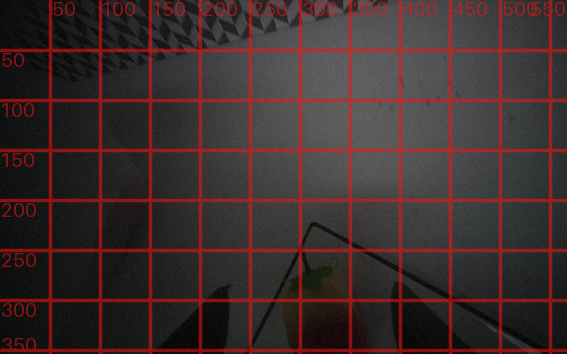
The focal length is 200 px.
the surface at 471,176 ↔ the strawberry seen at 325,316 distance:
18.3 centimeters.
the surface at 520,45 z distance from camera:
24.2 centimeters.
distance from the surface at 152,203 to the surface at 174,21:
30.7 centimeters.
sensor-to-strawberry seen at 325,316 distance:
12.3 centimeters.
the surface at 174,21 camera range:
35.3 centimeters.
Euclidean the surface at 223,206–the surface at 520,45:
40.5 centimeters.
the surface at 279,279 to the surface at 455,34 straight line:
37.4 centimeters.
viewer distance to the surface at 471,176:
18.9 centimeters.
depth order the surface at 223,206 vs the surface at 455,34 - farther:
The surface at 455,34.
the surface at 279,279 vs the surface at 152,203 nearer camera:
The surface at 279,279.
